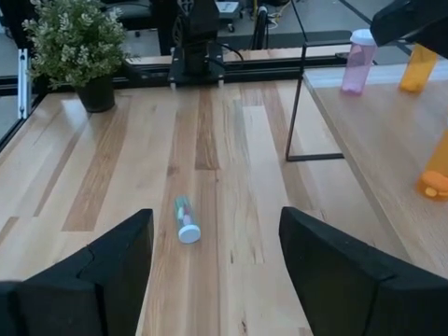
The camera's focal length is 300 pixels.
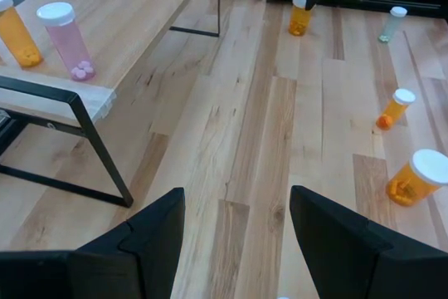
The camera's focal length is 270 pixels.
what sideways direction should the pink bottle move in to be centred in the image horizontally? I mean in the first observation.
Left.
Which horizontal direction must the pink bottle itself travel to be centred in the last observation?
Right.
